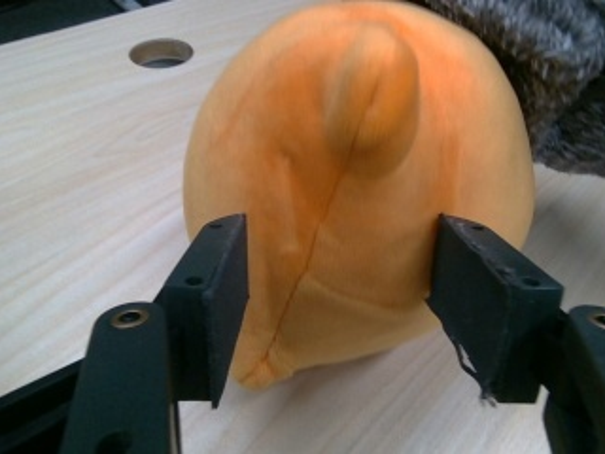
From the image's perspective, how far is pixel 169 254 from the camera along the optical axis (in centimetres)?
19.9

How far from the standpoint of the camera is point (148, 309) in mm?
70

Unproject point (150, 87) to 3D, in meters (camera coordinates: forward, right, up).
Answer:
(0.293, -0.108, 0.099)

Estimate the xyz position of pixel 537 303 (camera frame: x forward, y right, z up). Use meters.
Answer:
(0.071, 0.041, -0.013)

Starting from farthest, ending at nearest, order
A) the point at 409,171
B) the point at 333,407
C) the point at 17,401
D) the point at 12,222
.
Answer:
the point at 12,222 → the point at 333,407 → the point at 409,171 → the point at 17,401

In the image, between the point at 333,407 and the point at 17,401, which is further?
the point at 333,407

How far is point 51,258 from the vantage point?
0.193 metres

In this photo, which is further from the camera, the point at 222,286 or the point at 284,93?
the point at 284,93

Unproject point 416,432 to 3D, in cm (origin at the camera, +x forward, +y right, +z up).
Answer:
(15.4, 4.3, -7.8)

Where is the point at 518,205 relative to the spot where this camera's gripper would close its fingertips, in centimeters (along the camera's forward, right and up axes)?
(0.8, 5.4, 1.4)

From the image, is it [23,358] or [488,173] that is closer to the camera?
[488,173]

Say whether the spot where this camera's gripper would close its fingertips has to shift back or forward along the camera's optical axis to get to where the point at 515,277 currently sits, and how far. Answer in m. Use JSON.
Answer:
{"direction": "back", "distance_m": 0.039}

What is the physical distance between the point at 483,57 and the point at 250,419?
0.144 meters

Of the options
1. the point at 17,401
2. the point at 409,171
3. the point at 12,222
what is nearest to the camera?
the point at 17,401

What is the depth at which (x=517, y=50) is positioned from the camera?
12.7 centimetres

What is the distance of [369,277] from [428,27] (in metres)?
0.066

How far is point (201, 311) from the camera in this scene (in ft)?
0.236

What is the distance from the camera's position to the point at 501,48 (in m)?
0.130

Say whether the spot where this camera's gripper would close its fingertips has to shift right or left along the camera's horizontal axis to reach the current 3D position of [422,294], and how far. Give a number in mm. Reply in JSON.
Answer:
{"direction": "right", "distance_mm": 22}

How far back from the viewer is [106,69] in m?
0.305

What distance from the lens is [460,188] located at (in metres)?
0.104

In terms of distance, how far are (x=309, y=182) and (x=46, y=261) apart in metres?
0.145

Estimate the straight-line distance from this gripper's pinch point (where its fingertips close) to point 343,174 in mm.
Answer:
22

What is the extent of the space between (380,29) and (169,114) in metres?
0.215

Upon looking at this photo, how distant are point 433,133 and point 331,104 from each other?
0.028m

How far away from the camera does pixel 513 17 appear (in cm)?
12.3
